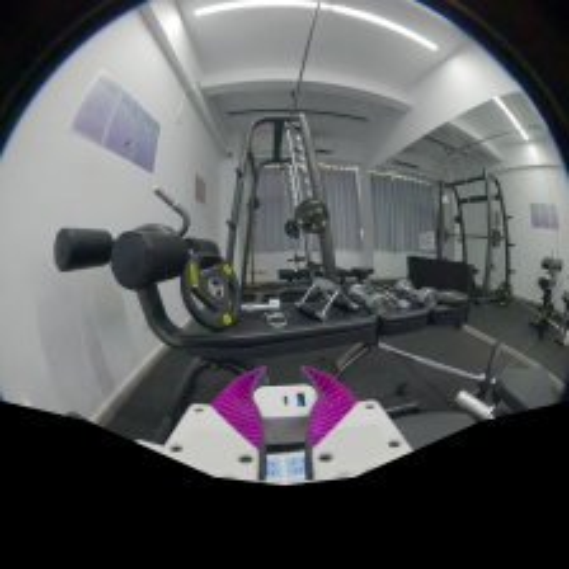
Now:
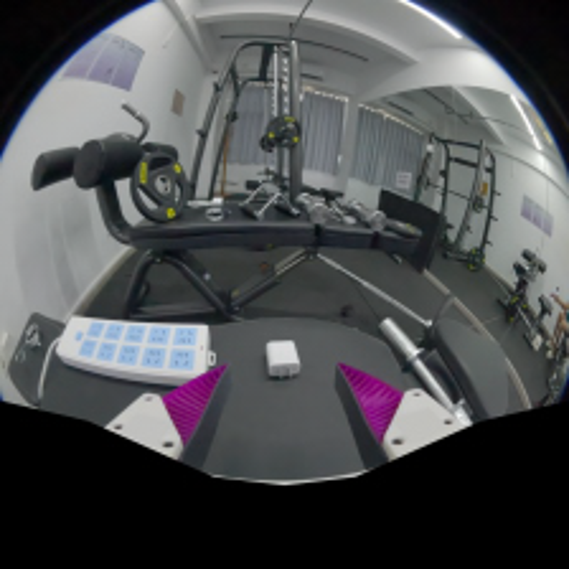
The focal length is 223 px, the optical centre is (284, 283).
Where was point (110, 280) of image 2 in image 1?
[150, 374]
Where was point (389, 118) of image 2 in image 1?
[398, 177]
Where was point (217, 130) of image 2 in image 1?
[242, 219]
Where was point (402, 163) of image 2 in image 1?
[419, 222]
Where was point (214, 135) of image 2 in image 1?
[241, 225]
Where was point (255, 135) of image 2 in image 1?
[278, 221]
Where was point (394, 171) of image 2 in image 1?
[414, 232]
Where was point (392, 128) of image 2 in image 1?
[402, 187]
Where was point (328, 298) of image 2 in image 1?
[383, 379]
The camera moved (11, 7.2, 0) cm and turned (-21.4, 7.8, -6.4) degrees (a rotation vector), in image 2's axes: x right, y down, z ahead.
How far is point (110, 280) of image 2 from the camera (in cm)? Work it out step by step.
Match in image 1: (150, 374)
Lens distortion: too large to triangulate
Estimated depth ~ 126.3 cm
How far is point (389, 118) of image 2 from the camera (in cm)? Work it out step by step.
Match in image 1: (398, 177)
Lens distortion: too large to triangulate
Estimated depth ~ 348.5 cm
